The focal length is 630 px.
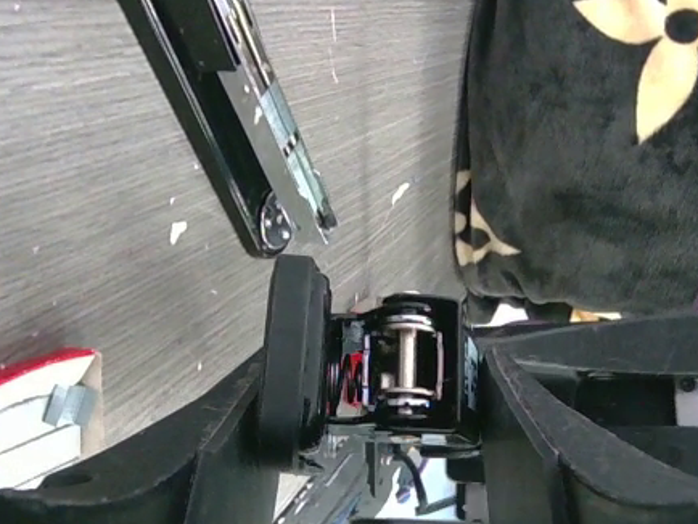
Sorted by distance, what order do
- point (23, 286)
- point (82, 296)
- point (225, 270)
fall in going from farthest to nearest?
point (225, 270) → point (82, 296) → point (23, 286)

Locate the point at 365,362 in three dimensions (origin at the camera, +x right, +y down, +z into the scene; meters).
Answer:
(0.004, 0.020, 0.126)

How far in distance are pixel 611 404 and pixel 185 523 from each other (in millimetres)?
195

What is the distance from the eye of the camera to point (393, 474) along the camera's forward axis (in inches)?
20.56

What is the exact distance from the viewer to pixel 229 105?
0.248 meters

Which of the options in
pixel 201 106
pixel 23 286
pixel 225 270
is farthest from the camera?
pixel 225 270

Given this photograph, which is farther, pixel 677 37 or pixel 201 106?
pixel 677 37

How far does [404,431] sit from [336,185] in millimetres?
260

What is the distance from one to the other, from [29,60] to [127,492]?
6.39 inches

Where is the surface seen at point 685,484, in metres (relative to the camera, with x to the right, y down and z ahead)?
(0.038, 0.025, 0.067)

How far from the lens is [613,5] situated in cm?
50.0

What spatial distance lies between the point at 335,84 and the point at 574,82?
248 millimetres

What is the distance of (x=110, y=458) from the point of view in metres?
0.082

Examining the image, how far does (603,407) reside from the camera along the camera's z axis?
0.224 meters

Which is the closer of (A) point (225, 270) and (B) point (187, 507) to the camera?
(B) point (187, 507)

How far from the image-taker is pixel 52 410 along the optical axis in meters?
0.201

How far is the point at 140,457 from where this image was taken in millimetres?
82

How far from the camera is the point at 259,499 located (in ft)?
0.348

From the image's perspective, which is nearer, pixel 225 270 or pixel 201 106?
pixel 201 106

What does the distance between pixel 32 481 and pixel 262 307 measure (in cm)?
13.8

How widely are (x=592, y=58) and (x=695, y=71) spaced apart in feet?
0.254

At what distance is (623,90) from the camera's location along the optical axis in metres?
0.488

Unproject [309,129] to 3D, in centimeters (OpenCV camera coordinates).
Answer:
(-2.0, -6.9, 33.3)
